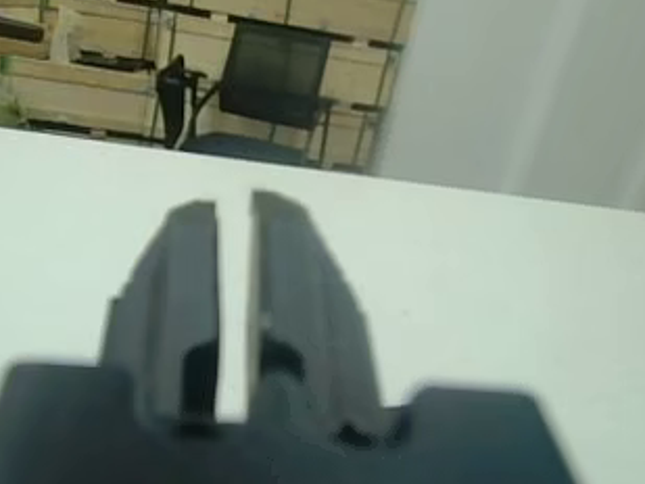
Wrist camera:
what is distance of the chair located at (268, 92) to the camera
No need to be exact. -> 2.6 meters
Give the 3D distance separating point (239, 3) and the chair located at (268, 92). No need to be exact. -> 0.7 meters
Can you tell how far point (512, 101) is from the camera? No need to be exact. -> 2.9 meters
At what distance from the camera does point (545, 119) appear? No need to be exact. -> 2.8 meters
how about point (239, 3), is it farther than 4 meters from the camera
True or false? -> False
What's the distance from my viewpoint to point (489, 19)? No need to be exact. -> 2.9 meters
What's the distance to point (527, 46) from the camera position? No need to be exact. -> 2.9 meters
